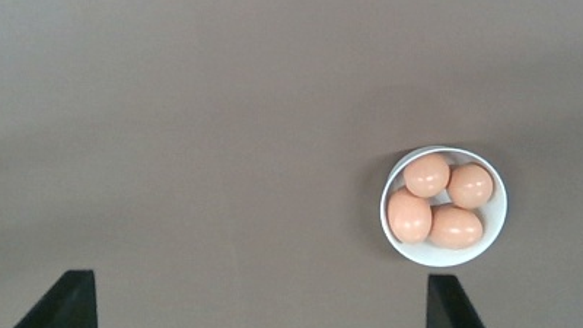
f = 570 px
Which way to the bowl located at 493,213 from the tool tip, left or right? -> right
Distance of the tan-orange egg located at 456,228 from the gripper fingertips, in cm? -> roughly 37.6 cm
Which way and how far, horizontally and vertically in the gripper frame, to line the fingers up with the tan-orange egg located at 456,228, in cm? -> right 15.1 cm / down 11.0 cm
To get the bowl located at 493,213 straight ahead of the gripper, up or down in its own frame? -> down
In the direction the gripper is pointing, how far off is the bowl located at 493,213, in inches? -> roughly 13.9 in
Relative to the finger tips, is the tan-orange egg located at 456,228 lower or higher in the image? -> higher
